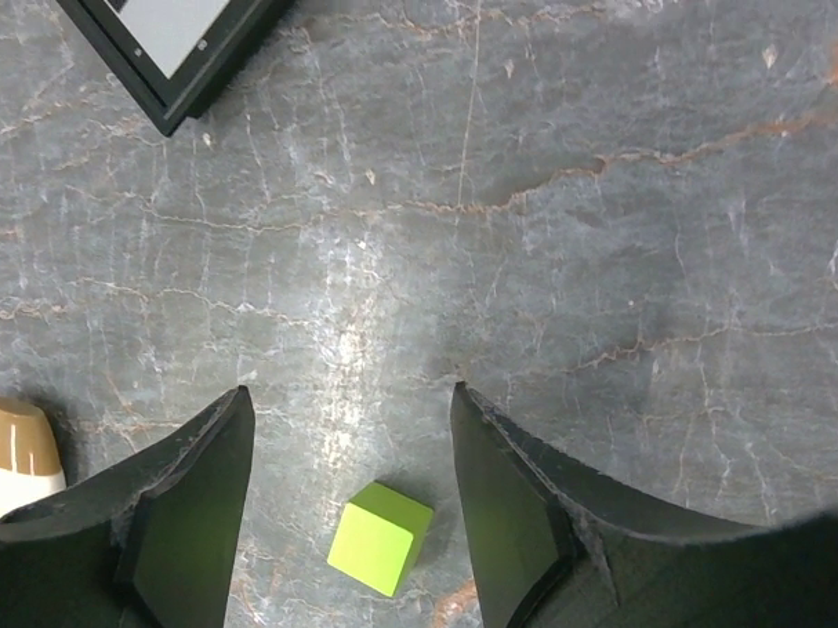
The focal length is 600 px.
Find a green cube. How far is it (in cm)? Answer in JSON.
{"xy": [387, 518], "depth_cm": 19.6}
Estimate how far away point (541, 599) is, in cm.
7.9
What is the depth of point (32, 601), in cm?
5.1
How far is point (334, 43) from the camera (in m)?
0.216
